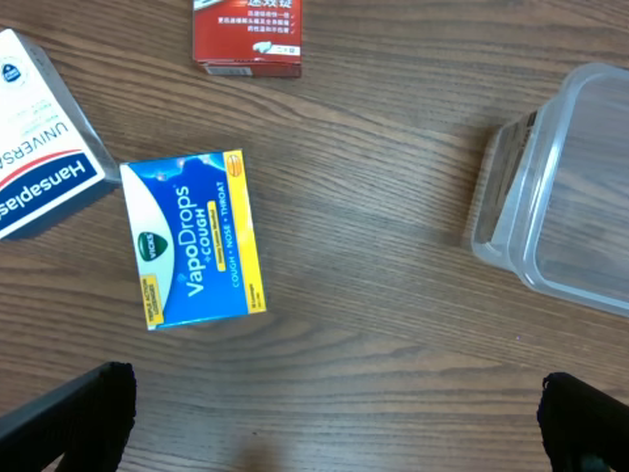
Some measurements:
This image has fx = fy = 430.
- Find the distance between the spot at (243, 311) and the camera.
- 0.291m
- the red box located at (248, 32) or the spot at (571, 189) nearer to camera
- the red box located at (248, 32)
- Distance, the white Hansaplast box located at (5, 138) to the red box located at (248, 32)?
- 0.165m
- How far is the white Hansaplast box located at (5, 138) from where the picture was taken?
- 0.271m
